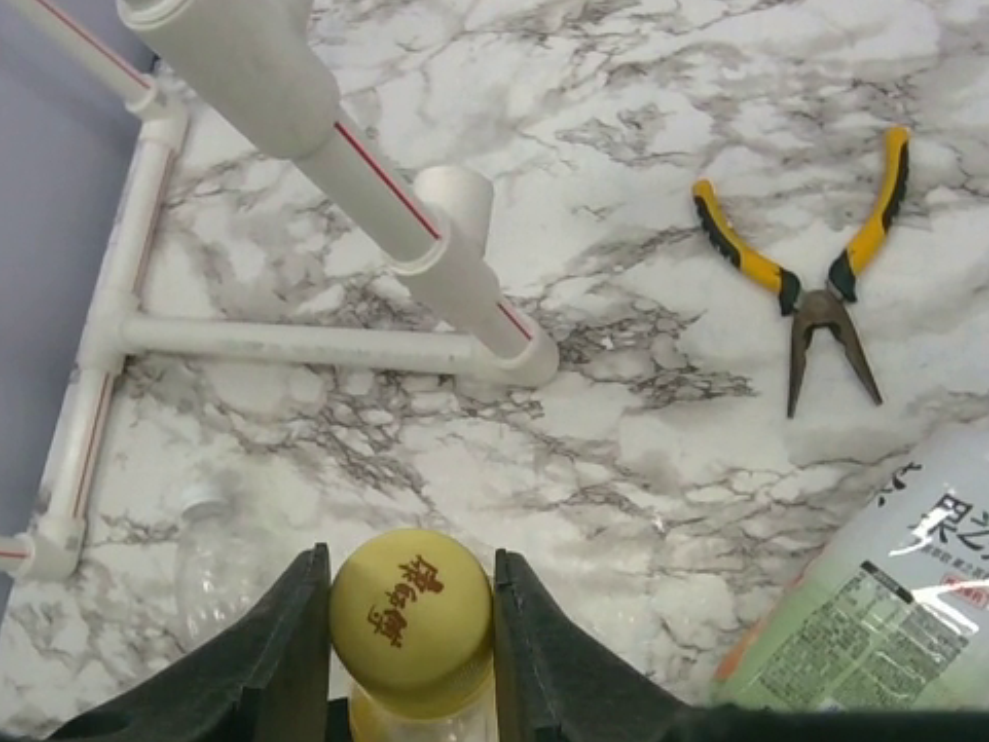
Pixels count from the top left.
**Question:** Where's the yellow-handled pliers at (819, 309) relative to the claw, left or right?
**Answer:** Confirmed: right.

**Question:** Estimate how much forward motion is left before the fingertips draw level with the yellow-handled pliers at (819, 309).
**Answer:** 0.256 m along the approach axis.

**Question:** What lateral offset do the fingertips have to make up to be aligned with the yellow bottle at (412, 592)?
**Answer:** 0.001 m to the left or so.

